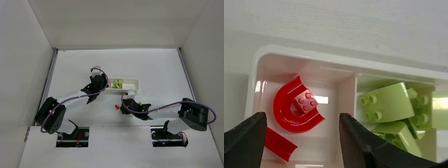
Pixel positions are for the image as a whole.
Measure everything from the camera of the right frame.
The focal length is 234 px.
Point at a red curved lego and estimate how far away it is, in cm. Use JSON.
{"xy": [287, 119], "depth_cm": 20.9}
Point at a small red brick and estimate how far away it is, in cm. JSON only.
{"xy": [306, 102], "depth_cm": 21.3}
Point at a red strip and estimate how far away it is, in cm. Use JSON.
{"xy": [279, 144], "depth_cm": 20.6}
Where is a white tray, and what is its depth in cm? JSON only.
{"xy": [302, 56], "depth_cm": 17.6}
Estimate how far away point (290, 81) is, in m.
0.226
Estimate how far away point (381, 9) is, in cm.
27.6
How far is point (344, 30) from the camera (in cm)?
25.9
